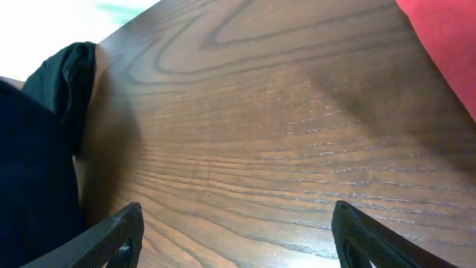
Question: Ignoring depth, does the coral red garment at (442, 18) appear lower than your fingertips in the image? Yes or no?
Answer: No.

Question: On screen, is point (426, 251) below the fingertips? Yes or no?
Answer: Yes.

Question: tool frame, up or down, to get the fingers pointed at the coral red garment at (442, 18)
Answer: Go up.

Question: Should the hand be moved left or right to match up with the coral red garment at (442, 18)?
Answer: Should be right.

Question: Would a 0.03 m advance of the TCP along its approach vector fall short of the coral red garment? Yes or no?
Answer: yes

